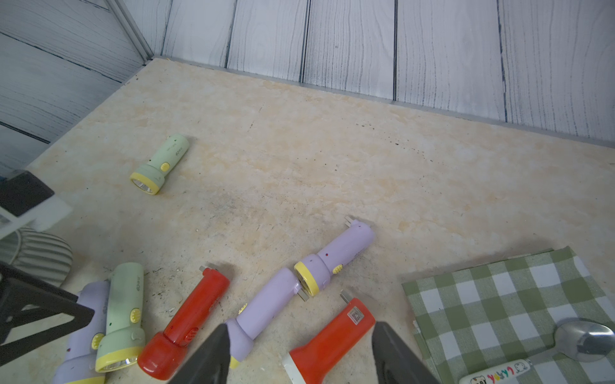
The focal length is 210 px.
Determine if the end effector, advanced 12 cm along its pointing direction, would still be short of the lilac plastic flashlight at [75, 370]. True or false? False
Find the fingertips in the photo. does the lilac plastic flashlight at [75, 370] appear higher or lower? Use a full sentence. The lilac plastic flashlight at [75, 370] is lower in the photo.
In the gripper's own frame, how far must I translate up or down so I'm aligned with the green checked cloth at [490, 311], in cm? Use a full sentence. In the tool frame, the vertical correction needed to align with the green checked cloth at [490, 311] is 13.6 cm down.
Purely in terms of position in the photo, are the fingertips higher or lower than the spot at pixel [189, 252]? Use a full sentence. The fingertips are lower in the photo.
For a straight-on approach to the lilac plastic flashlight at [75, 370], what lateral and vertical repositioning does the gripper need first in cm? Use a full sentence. The gripper is lined up with the lilac plastic flashlight at [75, 370] once it moves 27.0 cm left and 18.6 cm down.
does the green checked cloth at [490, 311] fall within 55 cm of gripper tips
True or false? True
